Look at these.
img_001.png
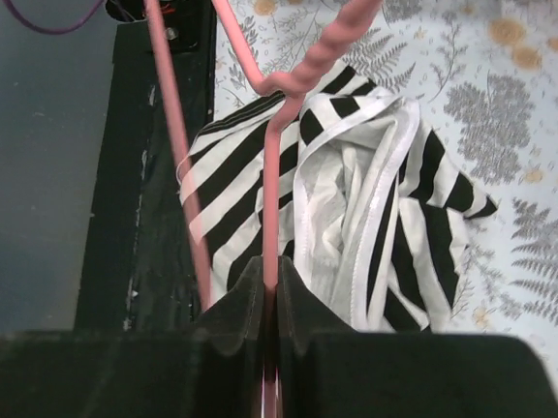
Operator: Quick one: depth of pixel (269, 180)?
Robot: 11.1 centimeters
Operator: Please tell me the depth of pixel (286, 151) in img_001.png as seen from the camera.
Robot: 36.2 centimeters
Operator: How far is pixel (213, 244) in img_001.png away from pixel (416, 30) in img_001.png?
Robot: 34.1 centimeters
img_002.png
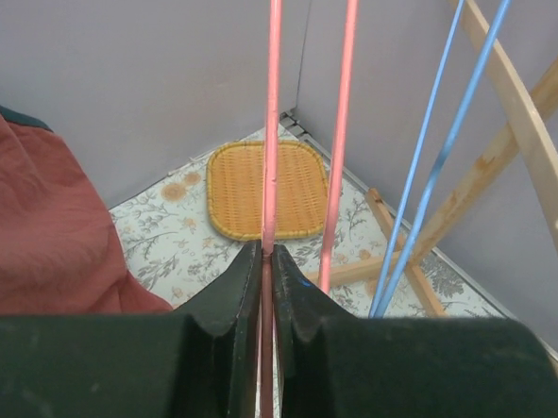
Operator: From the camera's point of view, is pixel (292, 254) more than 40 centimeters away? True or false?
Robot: True
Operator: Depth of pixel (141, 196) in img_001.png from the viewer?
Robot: 40.8 centimeters
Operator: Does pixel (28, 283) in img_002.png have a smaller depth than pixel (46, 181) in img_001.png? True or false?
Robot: True
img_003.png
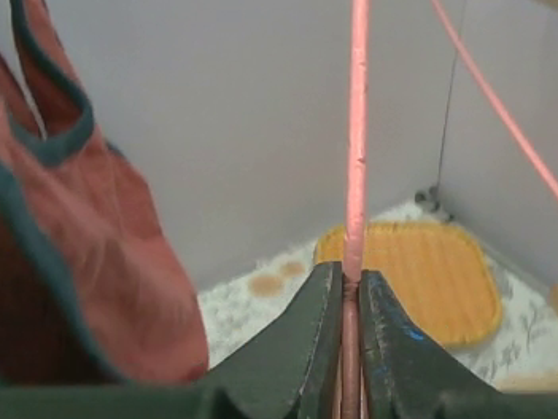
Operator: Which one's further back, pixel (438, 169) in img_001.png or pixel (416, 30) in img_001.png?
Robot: Pixel (416, 30) in img_001.png
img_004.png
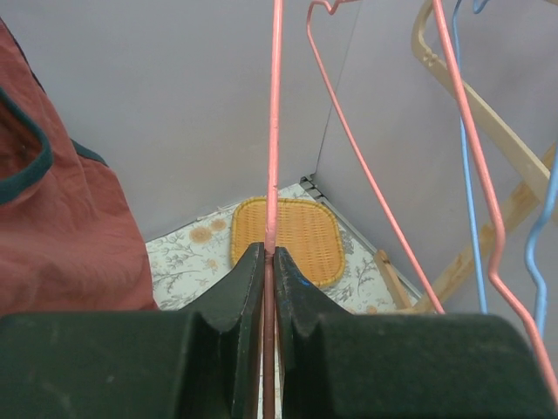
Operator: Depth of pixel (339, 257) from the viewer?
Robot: 60.2 centimeters
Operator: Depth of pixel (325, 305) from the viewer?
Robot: 8.4 centimeters
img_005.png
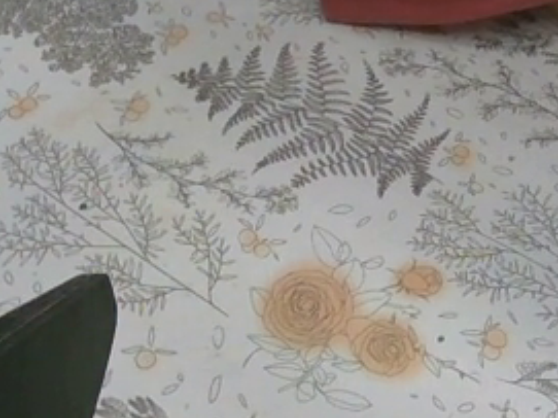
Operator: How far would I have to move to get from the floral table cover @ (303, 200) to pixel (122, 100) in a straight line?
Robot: 12.1 centimeters
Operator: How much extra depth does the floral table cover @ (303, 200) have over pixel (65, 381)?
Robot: 29.0 centimeters
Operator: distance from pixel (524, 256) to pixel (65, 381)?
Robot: 31.0 centimeters
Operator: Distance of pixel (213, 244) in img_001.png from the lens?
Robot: 35.1 centimeters
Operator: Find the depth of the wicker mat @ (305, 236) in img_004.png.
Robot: 64.3 centimeters
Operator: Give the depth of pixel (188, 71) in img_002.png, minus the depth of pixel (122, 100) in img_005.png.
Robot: 8.2 centimeters
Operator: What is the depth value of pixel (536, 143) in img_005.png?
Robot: 43.4 centimeters
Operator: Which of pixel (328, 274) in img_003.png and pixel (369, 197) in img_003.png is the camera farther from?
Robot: Pixel (369, 197) in img_003.png
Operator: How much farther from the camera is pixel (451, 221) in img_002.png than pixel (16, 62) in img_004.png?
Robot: 16.4 centimeters
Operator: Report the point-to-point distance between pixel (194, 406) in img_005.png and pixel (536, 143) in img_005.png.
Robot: 22.8 centimeters
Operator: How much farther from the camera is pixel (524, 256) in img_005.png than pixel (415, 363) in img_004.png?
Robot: 36.5 centimeters
